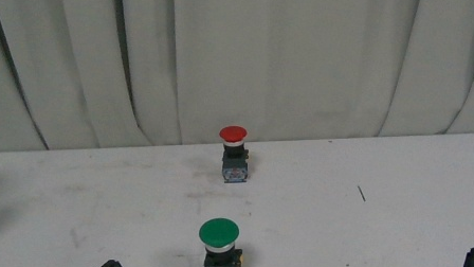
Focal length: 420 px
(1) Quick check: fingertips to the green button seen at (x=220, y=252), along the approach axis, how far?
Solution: 0.226 m
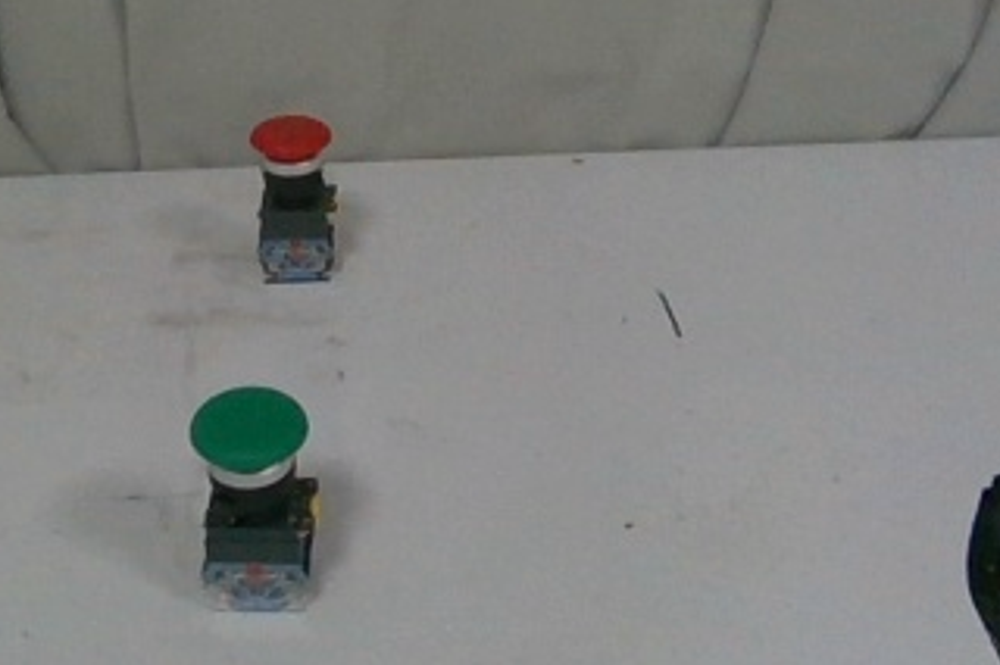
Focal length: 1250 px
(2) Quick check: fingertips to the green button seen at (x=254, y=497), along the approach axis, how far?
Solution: 0.229 m
